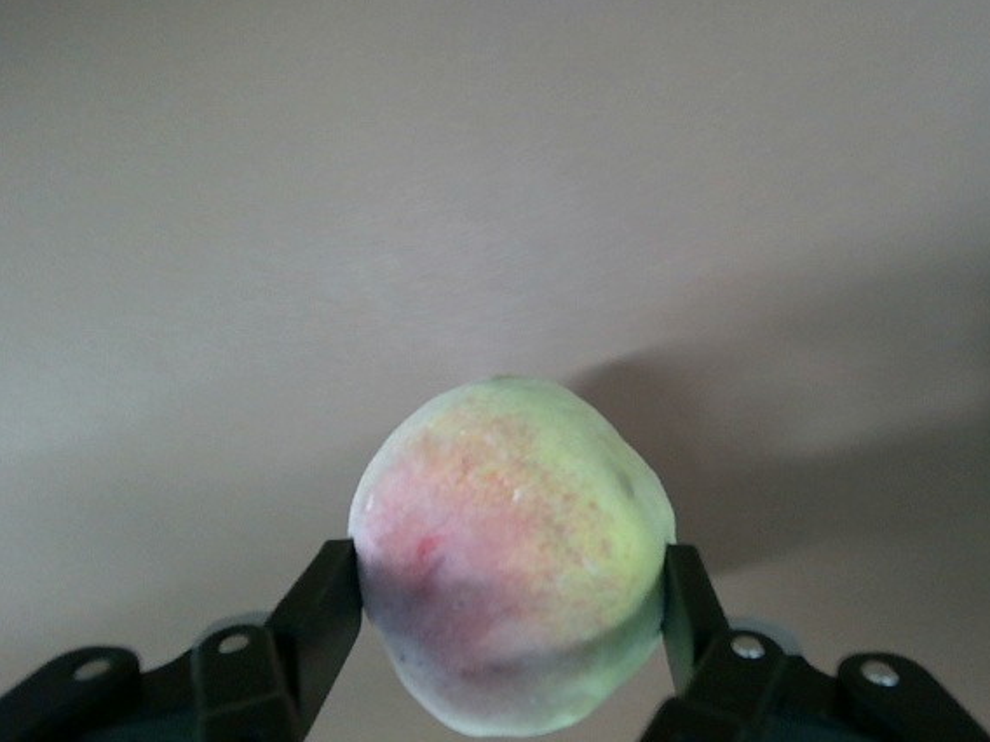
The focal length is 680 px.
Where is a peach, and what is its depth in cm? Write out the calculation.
Position in the image: (511, 525)
Endpoints: (394, 432), (623, 681)
Apparent size = √((623 − 394)² + (681 − 432)²) = 338 px
Physical size ≈ 7.1 cm
Depth = focal length × physical size ÷ apparent size = 680 × 7.1 ÷ 338 = 14.3 cm
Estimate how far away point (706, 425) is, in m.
0.236
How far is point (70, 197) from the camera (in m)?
0.279
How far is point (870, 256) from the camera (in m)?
0.221
